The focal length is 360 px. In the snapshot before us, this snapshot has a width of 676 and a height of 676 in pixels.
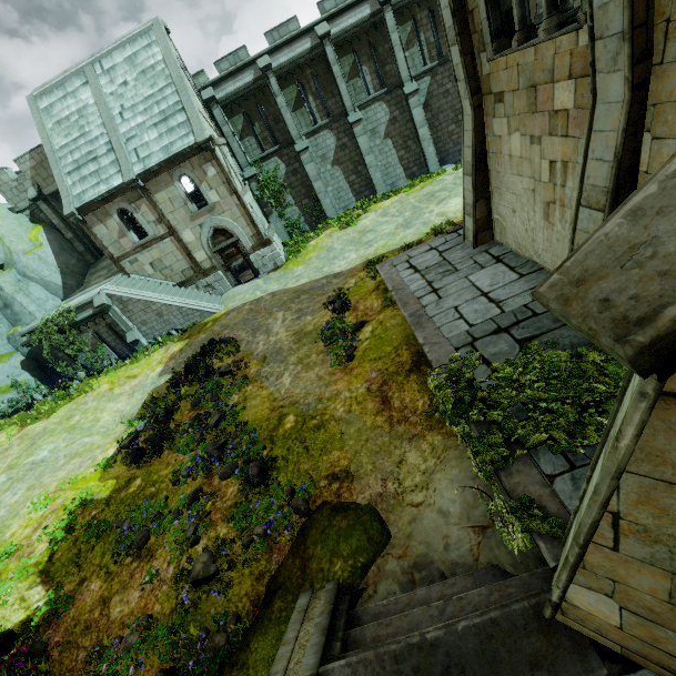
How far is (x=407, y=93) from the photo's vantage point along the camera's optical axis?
70.5ft

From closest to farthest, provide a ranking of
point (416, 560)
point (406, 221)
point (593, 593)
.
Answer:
point (593, 593)
point (416, 560)
point (406, 221)

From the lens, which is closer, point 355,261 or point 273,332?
point 273,332

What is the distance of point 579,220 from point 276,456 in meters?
8.12

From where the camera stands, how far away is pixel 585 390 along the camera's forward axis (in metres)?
5.23

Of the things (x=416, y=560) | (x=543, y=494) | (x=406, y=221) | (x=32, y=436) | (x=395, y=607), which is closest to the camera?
(x=543, y=494)

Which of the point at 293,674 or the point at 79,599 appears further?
the point at 79,599

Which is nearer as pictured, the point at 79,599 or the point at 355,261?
the point at 79,599

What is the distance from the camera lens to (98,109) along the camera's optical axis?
19.3 m

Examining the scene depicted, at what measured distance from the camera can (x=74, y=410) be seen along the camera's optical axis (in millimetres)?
15957

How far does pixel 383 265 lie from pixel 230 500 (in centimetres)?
875

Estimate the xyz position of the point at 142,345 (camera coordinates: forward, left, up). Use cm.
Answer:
(2036, 1106, -46)

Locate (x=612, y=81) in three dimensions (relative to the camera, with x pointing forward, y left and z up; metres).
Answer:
(4.84, -3.77, 3.52)

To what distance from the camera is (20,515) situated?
11.0 meters

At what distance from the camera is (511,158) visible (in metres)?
8.33

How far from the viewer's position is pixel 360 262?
17.1m

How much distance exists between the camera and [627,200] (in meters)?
1.51

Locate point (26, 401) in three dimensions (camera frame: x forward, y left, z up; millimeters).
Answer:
(20742, 17917, -3657)

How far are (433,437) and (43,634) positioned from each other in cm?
892

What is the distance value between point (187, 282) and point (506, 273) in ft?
61.2

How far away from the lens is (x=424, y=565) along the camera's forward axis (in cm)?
545

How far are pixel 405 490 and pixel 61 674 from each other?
7271mm

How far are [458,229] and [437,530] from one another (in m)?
9.74
